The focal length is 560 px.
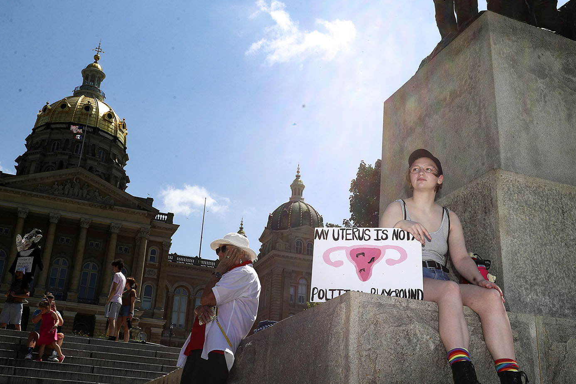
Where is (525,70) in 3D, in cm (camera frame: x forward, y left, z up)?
(346, -149, 76)

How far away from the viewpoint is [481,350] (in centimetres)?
246

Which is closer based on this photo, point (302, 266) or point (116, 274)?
point (116, 274)

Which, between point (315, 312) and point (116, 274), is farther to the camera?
point (116, 274)

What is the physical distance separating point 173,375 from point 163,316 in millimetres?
51948

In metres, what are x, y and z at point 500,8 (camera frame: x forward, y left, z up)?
(3.98, -1.53, 1.32)

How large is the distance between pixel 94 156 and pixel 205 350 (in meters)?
59.8

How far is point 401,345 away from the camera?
2.30 meters

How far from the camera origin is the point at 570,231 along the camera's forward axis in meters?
3.14

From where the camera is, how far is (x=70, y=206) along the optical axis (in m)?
45.9

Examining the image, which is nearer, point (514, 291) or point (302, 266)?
point (514, 291)

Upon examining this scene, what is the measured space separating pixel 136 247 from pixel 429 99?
4645 cm

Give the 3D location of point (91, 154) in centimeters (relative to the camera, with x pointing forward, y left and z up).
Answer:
(5981, 2086, 395)

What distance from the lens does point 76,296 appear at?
44102mm

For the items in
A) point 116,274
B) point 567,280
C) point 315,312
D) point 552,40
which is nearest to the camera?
point 315,312

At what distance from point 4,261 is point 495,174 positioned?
47610 mm

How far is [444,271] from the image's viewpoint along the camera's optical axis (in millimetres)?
2848

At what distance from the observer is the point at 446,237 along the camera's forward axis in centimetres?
293

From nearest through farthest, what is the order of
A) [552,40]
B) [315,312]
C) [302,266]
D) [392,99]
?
[315,312], [552,40], [392,99], [302,266]

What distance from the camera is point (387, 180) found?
4436mm

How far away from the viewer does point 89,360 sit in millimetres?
9477

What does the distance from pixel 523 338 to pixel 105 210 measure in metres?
47.2

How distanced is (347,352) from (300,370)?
45 centimetres
